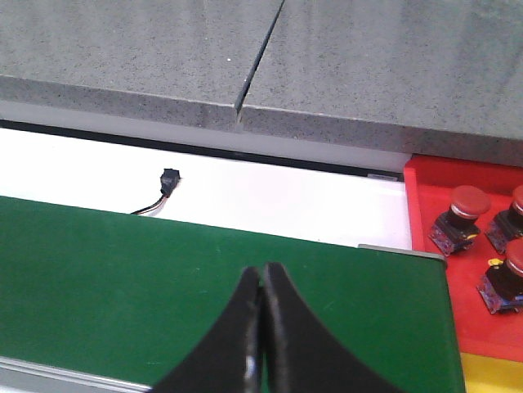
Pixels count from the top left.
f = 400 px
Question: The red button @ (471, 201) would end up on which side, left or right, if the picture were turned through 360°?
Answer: right

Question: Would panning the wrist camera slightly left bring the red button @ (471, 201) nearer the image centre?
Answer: no

